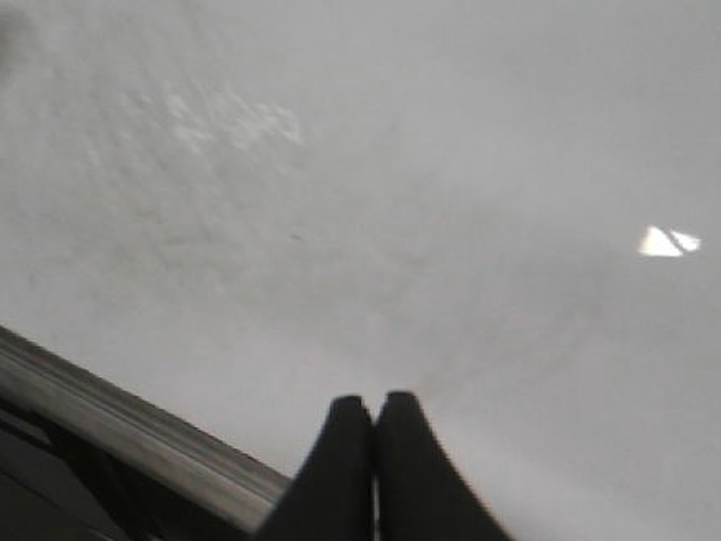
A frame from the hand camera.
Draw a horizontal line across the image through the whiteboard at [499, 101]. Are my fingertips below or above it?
below
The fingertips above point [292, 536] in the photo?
yes
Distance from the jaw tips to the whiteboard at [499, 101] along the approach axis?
10.7 centimeters
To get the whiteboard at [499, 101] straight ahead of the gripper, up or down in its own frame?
up
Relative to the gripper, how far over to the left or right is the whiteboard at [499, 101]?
right by 3.3 centimeters
